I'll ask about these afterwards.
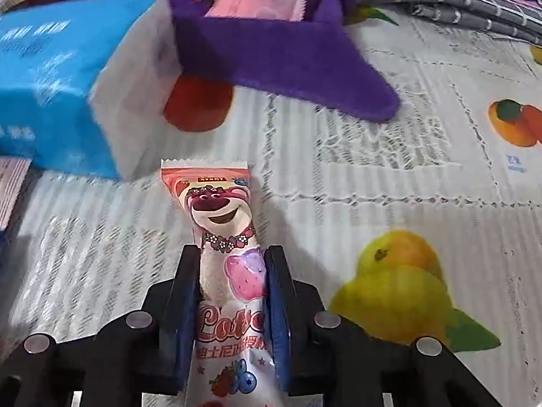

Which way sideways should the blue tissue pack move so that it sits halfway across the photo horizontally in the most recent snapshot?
Right.
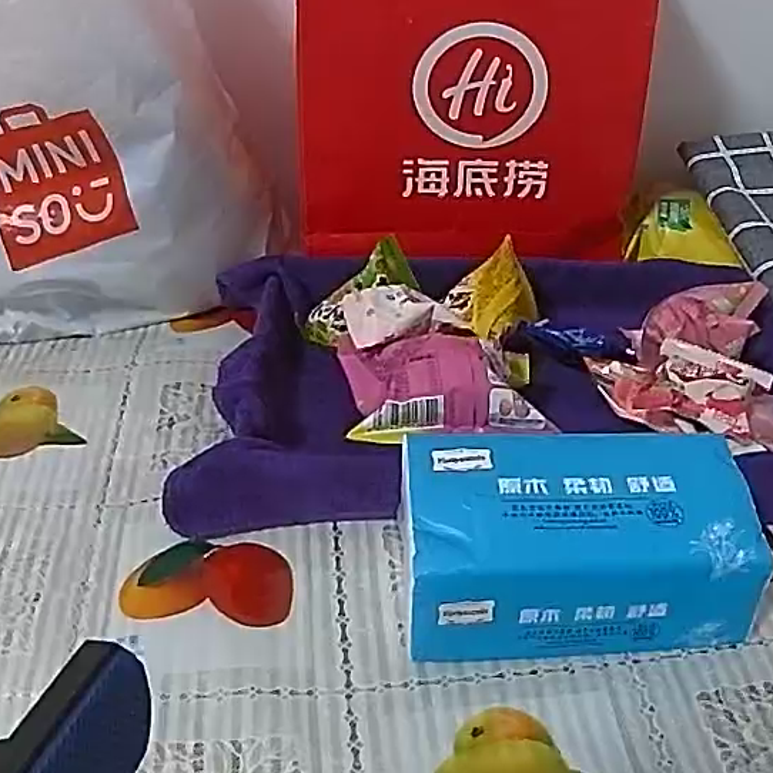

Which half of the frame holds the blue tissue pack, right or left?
Right.
